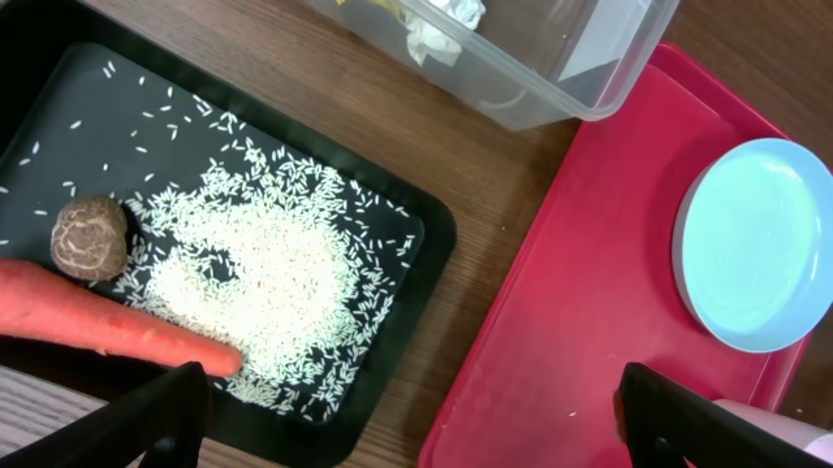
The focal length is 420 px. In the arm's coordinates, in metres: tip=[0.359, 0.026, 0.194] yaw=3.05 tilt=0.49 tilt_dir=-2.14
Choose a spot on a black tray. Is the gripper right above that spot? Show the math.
Black tray: pixel (44, 25)
Spot straight below the gripper: (345, 277)
Offset right in the image ≈ -0.166 m
Offset up in the image ≈ 0.145 m
Image right, in the arm's axes = (cos(yaw), sin(yaw)) = (cos(3.05), sin(3.05)) = (-0.996, 0.091)
Image up, in the arm's axes = (-sin(yaw), cos(yaw)) = (-0.091, -0.996)
Move = offset right · image right + offset up · image up = -0.166 · (-0.996, 0.091) + 0.145 · (-0.091, -0.996) = (0.152, -0.160) m
New position = tip + move = (0.359, 0.026) + (0.152, -0.160) = (0.511, -0.134) m
Distance to move = √(0.152² + (-0.160)²) = 0.221 m
Lined up (within 0.02 m)? 0.221 ≥ 0.02, so no
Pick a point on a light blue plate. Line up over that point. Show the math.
Light blue plate: pixel (752, 229)
Spot straight below the gripper: (345, 277)
Offset right in the image ≈ 0.364 m
Offset up in the image ≈ 0.035 m
Image right, in the arm's axes = (cos(yaw), sin(yaw)) = (cos(3.05), sin(3.05)) = (-0.996, 0.091)
Image up, in the arm's axes = (-sin(yaw), cos(yaw)) = (-0.091, -0.996)
Move = offset right · image right + offset up · image up = 0.364 · (-0.996, 0.091) + 0.035 · (-0.091, -0.996) = (-0.366, -0.002) m
New position = tip + move = (0.359, 0.026) + (-0.366, -0.002) = (-0.007, 0.024) m
Distance to move = √((-0.366)² + (-0.002)²) = 0.366 m
Lined up already (within 0.02 m)? 0.366 ≥ 0.02, so no
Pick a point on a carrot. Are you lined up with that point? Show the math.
Carrot: pixel (54, 312)
Spot straight below the gripper: (345, 277)
Offset right in the image ≈ -0.158 m
Offset up in the image ≈ -0.011 m
Image right, in the arm's axes = (cos(yaw), sin(yaw)) = (cos(3.05), sin(3.05)) = (-0.996, 0.091)
Image up, in the arm's axes = (-sin(yaw), cos(yaw)) = (-0.091, -0.996)
Move = offset right · image right + offset up · image up = -0.158 · (-0.996, 0.091) + (-0.011) · (-0.091, -0.996) = (0.158, -0.003) m
New position = tip + move = (0.359, 0.026) + (0.158, -0.003) = (0.517, 0.023) m
Distance to move = √(0.158² + (-0.003)²) = 0.158 m
Lined up (within 0.02 m)? 0.158 ≥ 0.02, so no
